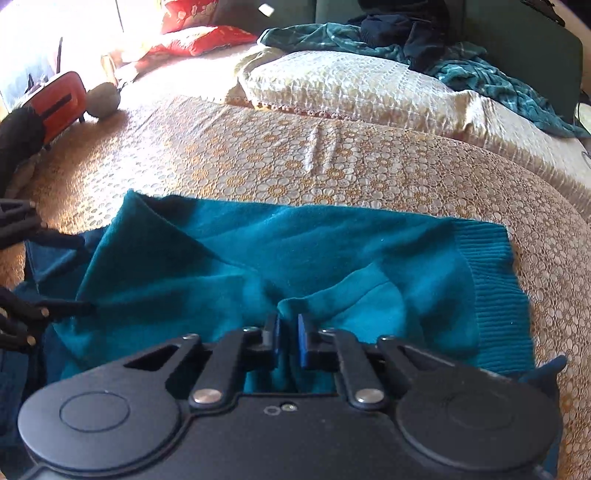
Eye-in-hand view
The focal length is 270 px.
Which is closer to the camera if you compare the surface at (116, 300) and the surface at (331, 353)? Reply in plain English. Weighing the surface at (116, 300) against the surface at (331, 353) for camera distance, the nearer is the surface at (331, 353).
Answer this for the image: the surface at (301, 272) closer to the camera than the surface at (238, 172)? Yes
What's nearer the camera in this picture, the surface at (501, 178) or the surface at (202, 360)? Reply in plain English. Between the surface at (501, 178) and the surface at (202, 360), the one more in the foreground is the surface at (202, 360).
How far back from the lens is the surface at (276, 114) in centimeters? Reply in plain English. The camera is separated from the surface at (276, 114) by 36.8 cm.
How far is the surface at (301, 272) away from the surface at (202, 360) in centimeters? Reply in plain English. Taking depth into account, the surface at (301, 272) and the surface at (202, 360) are 13.0 cm apart.
